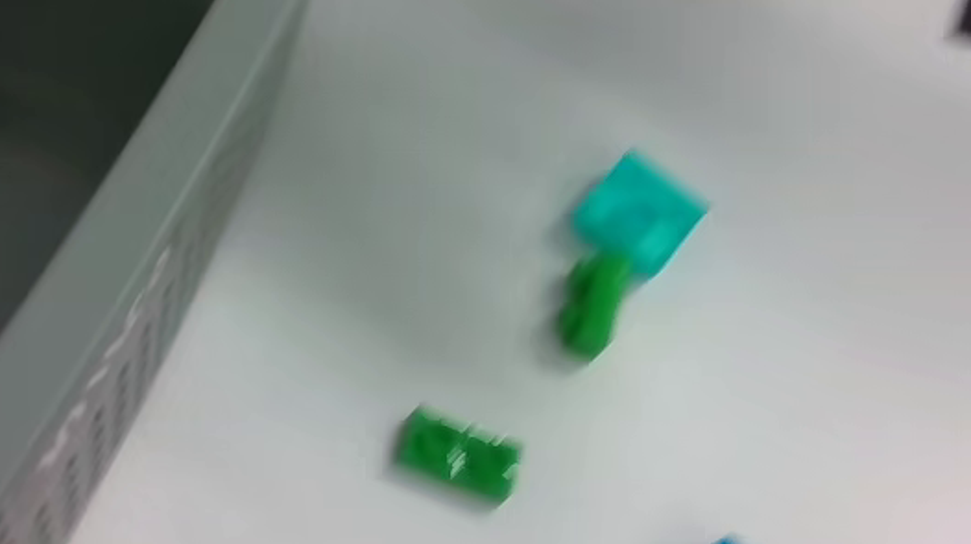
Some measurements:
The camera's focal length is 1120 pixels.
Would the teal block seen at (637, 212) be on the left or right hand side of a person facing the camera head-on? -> Left
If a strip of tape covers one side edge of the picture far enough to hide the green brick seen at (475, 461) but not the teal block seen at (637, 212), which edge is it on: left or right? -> Left
